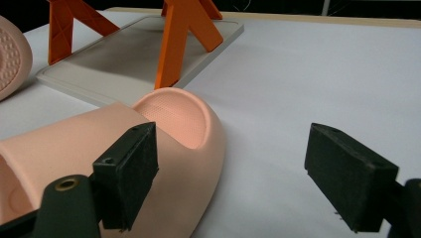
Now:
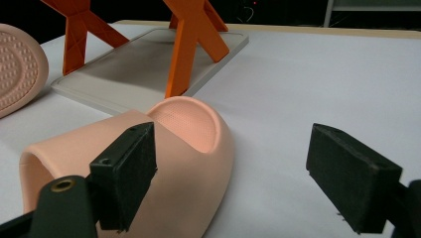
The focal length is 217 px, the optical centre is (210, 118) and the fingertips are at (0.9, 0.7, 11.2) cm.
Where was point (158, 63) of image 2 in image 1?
[149, 53]
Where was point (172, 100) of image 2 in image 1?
[161, 92]
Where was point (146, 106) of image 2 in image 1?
[133, 98]
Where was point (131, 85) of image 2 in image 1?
[120, 76]
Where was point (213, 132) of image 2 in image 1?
[203, 126]
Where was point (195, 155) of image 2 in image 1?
[182, 151]
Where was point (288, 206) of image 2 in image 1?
[281, 201]
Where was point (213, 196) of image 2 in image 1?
[205, 191]
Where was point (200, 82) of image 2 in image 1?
[192, 73]
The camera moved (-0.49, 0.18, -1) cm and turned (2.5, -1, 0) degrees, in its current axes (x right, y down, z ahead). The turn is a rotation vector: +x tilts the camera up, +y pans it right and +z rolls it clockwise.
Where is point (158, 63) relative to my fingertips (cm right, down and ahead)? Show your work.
Match in image 1: (149, 53)
Lens distortion: small
Without the rotation = (149, 53) rotated by (-2.5, 1, 0) degrees = (154, 63)
Parallax in x = 154 - 158 = -4 px, too small to triangulate
Depth by eye ≈ 34.2 cm
Right of the camera = (x - centre x) × depth / focal length = (158 - 210) × 34.2 / 217 = -8.2 cm
Down from the camera = (y - centre y) × depth / focal length = (63 - 118) × 34.2 / 217 = -8.7 cm
From the fingertips = (right, down, depth) - fingertips = (-8.2, -8.7, 34.2) - (0.9, 0.7, 11.2) = (-9.1, -9.4, 23.0) cm
Would the fingertips close on that exact spot? no
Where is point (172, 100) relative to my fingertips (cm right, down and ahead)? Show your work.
Match in image 1: (161, 92)
Lens distortion: small
Without the rotation = (161, 92) rotated by (-2.5, 1, 0) degrees = (165, 102)
Parallax in x = 165 - 172 = -7 px, too small to triangulate
Depth by eye ≈ 20.2 cm
Right of the camera = (x - centre x) × depth / focal length = (172 - 210) × 20.2 / 217 = -3.5 cm
Down from the camera = (y - centre y) × depth / focal length = (100 - 118) × 20.2 / 217 = -1.7 cm
From the fingertips = (right, down, depth) - fingertips = (-3.5, -1.7, 20.2) - (0.9, 0.7, 11.2) = (-4.4, -2.4, 9.0) cm
Would the fingertips close on that exact spot? no
